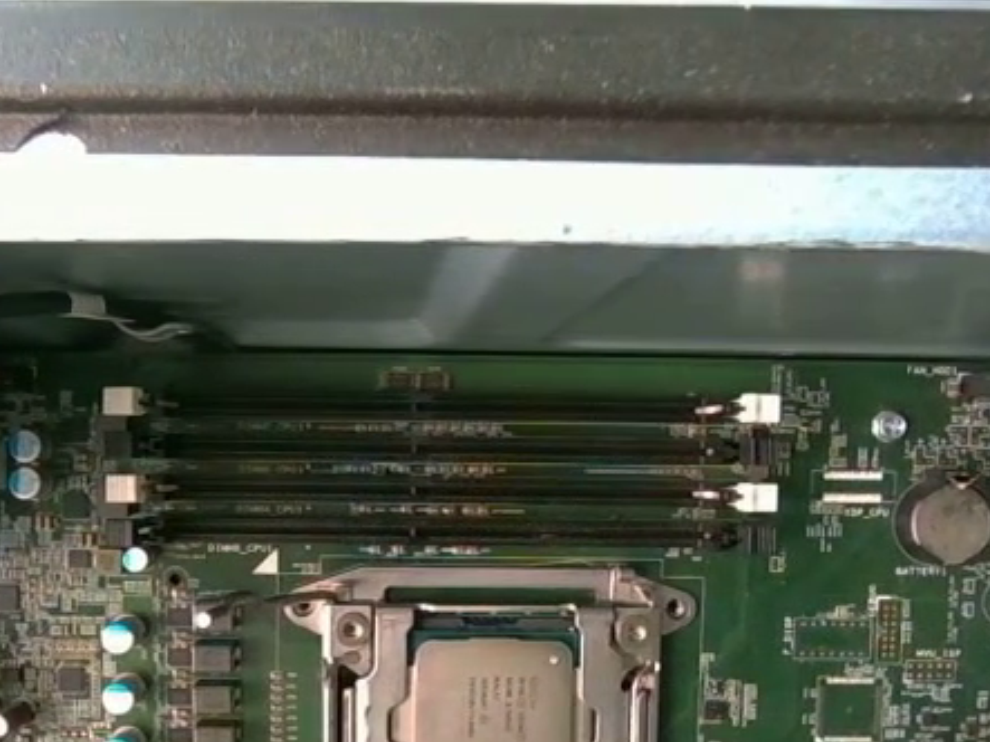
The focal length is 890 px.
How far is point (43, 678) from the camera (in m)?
0.224
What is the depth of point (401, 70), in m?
0.068
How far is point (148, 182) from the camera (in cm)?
7.1
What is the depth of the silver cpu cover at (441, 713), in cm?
22.1
